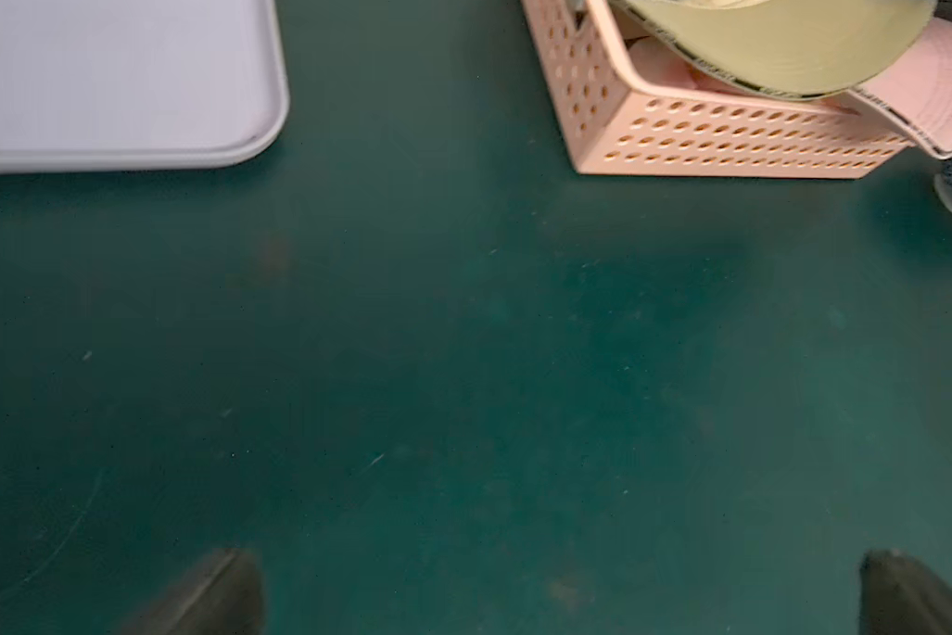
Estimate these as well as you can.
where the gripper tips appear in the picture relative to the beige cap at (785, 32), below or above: below
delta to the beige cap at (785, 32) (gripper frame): 0.121 m right / 0.028 m up / 0.275 m forward
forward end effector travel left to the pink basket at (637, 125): 0.265 m
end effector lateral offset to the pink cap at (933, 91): 0.235 m right
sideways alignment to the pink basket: 0.044 m right
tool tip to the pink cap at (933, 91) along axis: 0.320 m
